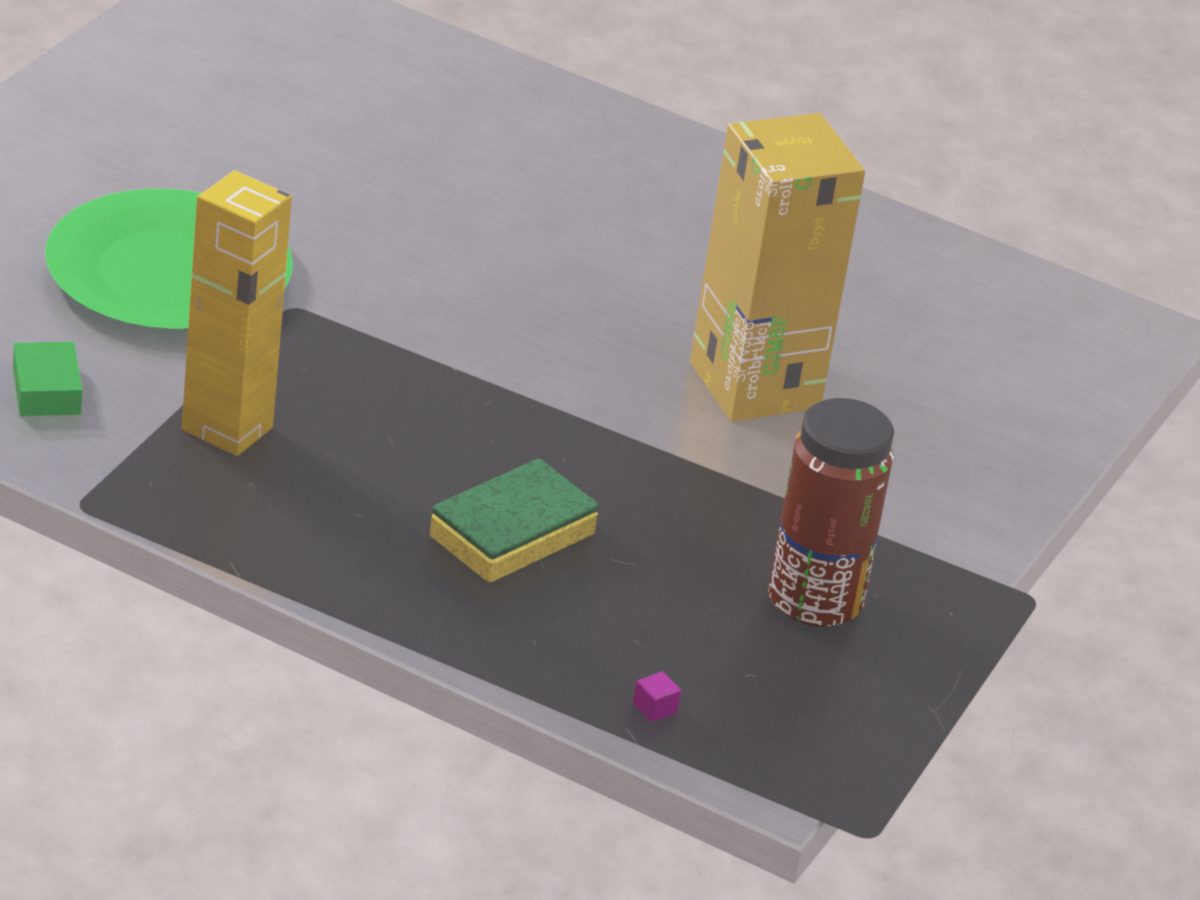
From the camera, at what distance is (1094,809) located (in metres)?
3.63

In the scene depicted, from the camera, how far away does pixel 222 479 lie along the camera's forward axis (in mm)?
2485

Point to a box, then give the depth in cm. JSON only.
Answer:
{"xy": [776, 265], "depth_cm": 252.9}

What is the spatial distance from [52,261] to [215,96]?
0.872ft

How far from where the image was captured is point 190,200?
2711 mm

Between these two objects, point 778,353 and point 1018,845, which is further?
point 1018,845

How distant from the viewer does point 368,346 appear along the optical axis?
2.62m

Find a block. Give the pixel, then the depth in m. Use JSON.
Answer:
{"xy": [47, 378], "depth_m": 2.516}

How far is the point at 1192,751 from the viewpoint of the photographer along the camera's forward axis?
3.71 metres

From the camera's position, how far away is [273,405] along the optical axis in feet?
8.27

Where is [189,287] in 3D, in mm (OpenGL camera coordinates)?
(-277, 109, -2643)

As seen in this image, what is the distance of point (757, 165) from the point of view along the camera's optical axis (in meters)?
2.50

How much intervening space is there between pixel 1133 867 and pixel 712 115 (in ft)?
4.17

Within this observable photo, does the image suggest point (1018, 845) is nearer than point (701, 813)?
No

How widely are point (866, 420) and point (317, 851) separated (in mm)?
1215

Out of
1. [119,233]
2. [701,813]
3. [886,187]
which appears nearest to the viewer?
[701,813]

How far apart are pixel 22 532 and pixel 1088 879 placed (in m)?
1.07

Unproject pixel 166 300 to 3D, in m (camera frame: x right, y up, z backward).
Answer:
(-0.290, 0.100, -2.628)

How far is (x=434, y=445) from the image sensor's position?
254.0 cm
